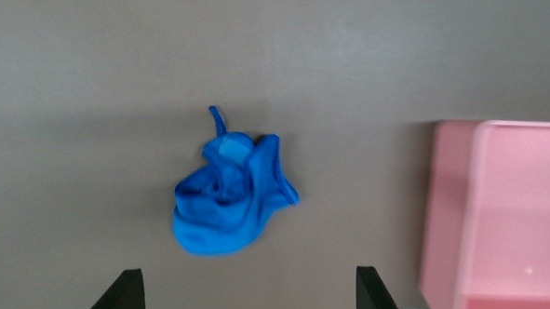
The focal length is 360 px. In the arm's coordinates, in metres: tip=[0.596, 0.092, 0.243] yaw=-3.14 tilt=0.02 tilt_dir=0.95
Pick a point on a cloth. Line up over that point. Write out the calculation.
Cloth: pixel (221, 218)
Spot straight below the gripper: (264, 171)
Error right in the image ≈ -0.046 m
Error up in the image ≈ -0.048 m
Image right, in the arm's axes = (cos(yaw), sin(yaw)) = (cos(-3.14), sin(-3.14)) = (-1.000, -0.002)
Image up, in the arm's axes = (-sin(yaw), cos(yaw)) = (0.002, -1.000)
Move = error right * image right + error up * image up = -0.046 * (-1.000, -0.002) + (-0.048) * (0.002, -1.000) = (0.046, 0.048) m
New position = tip + move = (0.596, 0.092) + (0.046, 0.048) = (0.642, 0.140) m
Distance to move = sqrt(0.046^2 + 0.048^2) = 0.066 m
Lined up already (within 0.02 m)? 0.066 >= 0.02, so no
